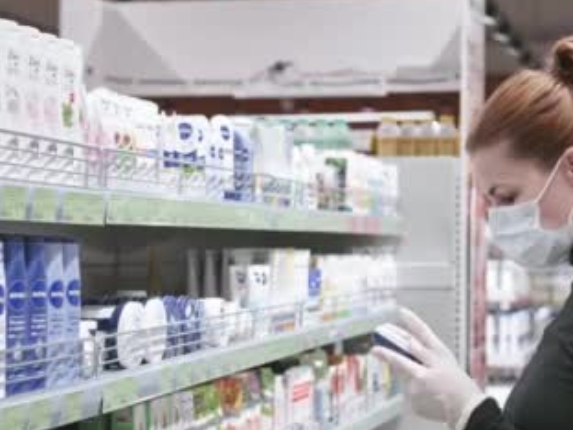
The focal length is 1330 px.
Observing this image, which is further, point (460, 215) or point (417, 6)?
point (417, 6)

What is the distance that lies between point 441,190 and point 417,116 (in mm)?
2868

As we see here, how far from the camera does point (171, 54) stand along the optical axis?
375 inches

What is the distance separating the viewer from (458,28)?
8752 mm

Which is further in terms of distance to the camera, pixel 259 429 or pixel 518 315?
pixel 518 315

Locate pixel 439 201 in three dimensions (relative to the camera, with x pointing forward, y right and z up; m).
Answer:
(5.83, 0.68, 0.06)

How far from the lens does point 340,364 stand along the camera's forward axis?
15.4 feet

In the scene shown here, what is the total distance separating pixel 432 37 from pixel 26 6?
1027cm

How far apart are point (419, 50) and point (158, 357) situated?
625 cm

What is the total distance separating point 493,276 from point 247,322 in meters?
5.36

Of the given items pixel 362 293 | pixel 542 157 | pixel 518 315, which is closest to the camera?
pixel 542 157

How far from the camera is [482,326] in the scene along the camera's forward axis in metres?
6.47

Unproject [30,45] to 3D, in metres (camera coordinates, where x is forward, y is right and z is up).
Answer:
(2.50, -0.47, 0.31)

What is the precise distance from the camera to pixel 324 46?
365 inches

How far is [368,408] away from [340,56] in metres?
4.64

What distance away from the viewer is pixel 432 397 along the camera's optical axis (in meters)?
2.24

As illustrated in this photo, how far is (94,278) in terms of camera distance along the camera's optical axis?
154 inches

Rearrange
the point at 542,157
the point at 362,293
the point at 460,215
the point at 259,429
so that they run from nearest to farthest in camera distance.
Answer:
the point at 542,157
the point at 259,429
the point at 362,293
the point at 460,215

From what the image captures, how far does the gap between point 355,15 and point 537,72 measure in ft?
23.0

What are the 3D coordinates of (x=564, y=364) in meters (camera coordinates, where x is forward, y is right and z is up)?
(2.14, 0.45, -0.24)

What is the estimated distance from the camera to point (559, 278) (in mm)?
12864

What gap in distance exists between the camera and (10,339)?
232 cm
